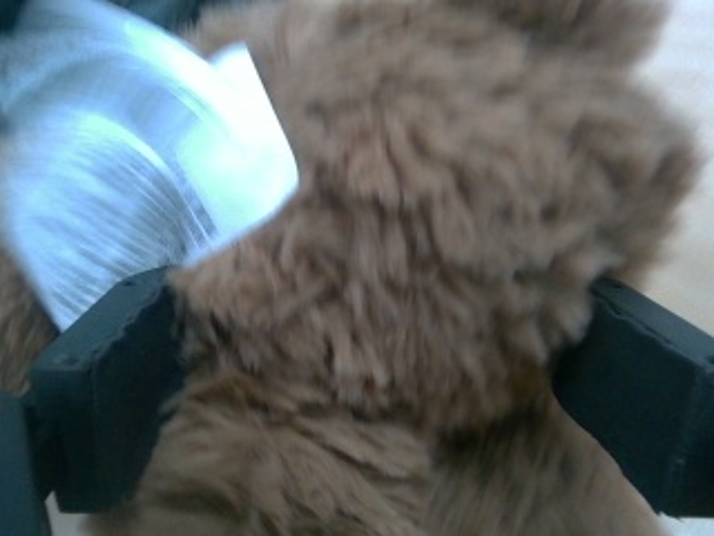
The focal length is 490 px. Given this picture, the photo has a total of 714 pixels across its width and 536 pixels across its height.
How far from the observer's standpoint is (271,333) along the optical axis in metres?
0.086

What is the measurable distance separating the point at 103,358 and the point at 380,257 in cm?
4.6

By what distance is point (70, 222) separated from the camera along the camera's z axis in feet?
0.341

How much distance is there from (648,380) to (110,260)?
0.339ft

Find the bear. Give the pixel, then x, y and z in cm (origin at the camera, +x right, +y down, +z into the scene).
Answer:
[431,257], at (1.3, -0.2, 8.4)

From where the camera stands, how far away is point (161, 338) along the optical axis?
0.274ft

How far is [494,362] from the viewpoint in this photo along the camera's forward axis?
0.089 m

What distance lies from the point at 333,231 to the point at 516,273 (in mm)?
32

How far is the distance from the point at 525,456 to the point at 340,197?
0.060 m

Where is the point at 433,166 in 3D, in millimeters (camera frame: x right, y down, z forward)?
(13, -17, 83)

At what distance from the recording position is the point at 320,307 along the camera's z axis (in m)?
0.087

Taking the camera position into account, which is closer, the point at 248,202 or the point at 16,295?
the point at 248,202

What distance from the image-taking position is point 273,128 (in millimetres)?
90

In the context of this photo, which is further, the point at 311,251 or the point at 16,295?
the point at 16,295

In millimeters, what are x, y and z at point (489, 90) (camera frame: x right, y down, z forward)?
(23, -31, 86)

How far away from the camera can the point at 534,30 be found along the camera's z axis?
0.292ft

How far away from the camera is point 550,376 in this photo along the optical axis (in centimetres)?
9.5

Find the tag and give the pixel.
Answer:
[141,190]
